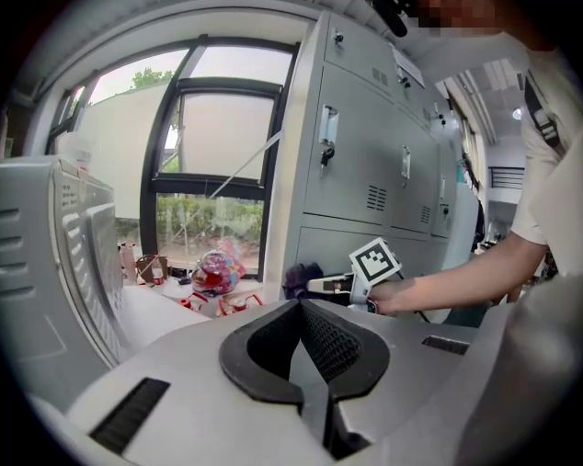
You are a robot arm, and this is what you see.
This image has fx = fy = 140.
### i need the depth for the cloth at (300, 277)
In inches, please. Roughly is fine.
12 inches

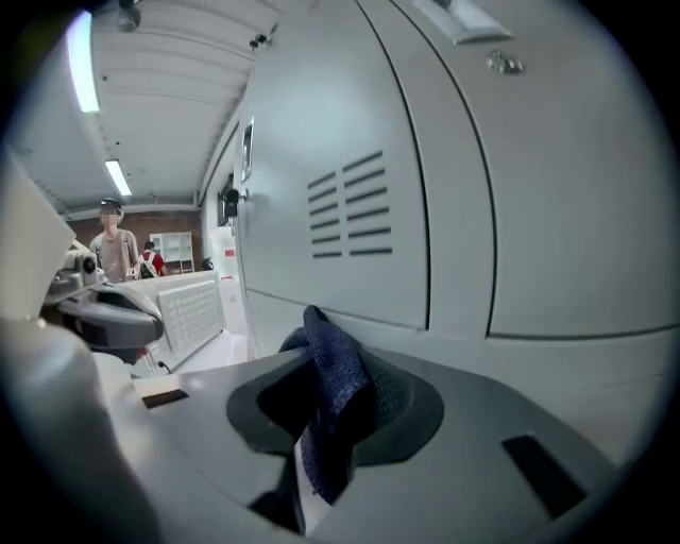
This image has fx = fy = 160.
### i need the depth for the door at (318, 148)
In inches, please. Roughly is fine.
5 inches

